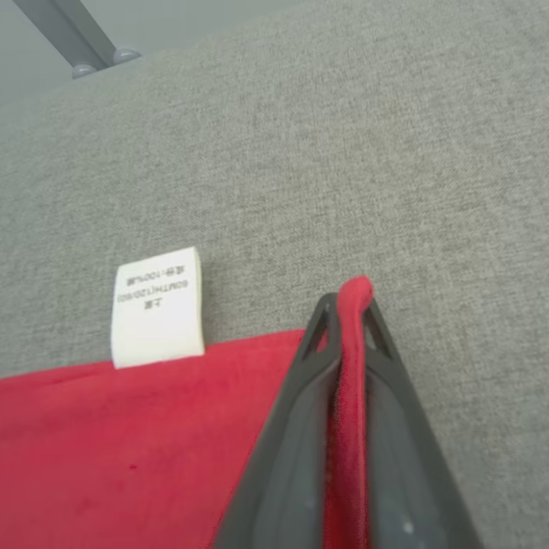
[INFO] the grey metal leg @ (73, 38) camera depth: 47.1 cm
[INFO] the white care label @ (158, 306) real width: 2.7 cm
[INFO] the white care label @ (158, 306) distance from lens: 10.8 cm
